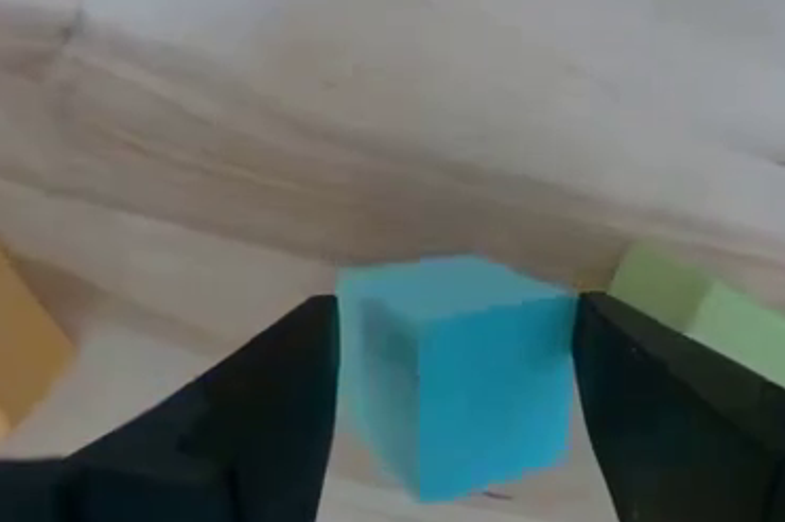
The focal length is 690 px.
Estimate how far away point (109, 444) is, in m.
0.061
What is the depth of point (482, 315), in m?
0.101
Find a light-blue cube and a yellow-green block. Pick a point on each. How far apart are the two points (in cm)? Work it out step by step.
Light-blue cube: at (455, 327), depth: about 10.0 cm
Yellow-green block: at (764, 340), depth: about 11.2 cm
Difference in the image plane: about 5.2 cm
Depth difference = 11.2 - 10.0 = 1.2 cm
Total distance = sqrt(difference in the image plane^2 + depth difference^2) = sqrt(5.2^2 + 1.2^2) = 5.3 cm
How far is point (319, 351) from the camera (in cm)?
8.7
